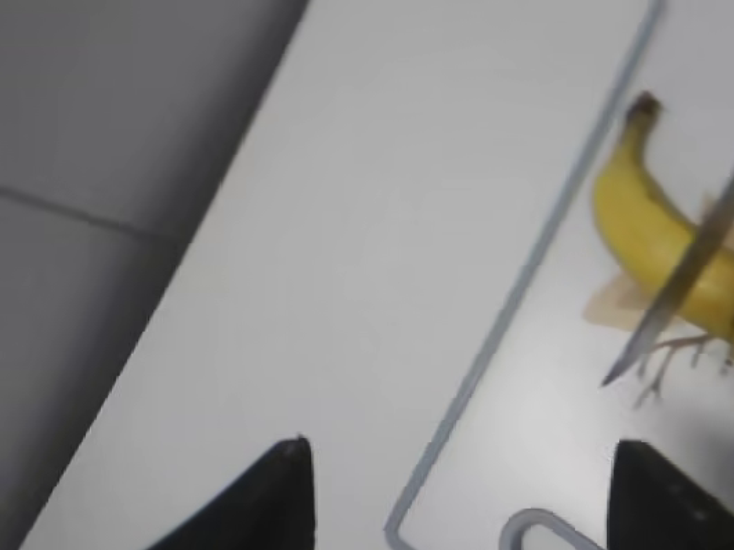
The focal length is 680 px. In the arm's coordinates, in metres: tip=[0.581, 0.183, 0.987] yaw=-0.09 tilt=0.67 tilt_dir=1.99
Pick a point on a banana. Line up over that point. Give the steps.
Banana: pixel (650, 235)
Where the gripper would land: (620, 476)
Offset right in the picture ≈ 0.023 m
Offset up in the picture ≈ 0.100 m
Picture right, in the arm's axes = (cos(yaw), sin(yaw)) = (cos(-0.09), sin(-0.09)) = (0.996, -0.090)
Picture up, in the arm's axes = (-sin(yaw), cos(yaw)) = (0.090, 0.996)
Move = offset right × picture right + offset up × picture up = 0.023 × (0.996, -0.090) + 0.100 × (0.090, 0.996) = (0.032, 0.098) m
Goal = tip + move = (0.581, 0.183) + (0.032, 0.098) = (0.613, 0.281) m
Distance to move = √(0.032² + 0.098²) = 0.103 m
Already lined up (within 0.02 m)? 0.103 ≥ 0.02, so no
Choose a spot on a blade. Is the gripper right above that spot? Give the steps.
Blade: pixel (733, 181)
Where the gripper would land: (620, 476)
Offset right in the picture ≈ 0.057 m
Offset up in the picture ≈ 0.131 m
Picture right, in the arm's axes = (cos(yaw), sin(yaw)) = (cos(-0.09), sin(-0.09)) = (0.996, -0.090)
Picture up, in the arm's axes = (-sin(yaw), cos(yaw)) = (0.090, 0.996)
Move = offset right × picture right + offset up × picture up = 0.057 × (0.996, -0.090) + 0.131 × (0.090, 0.996) = (0.069, 0.125) m
Goal = tip + move = (0.581, 0.183) + (0.069, 0.125) = (0.650, 0.308) m
Distance to move = √(0.069² + 0.125²) = 0.143 m
Lined up (within 0.02 m)? 0.143 ≥ 0.02, so no
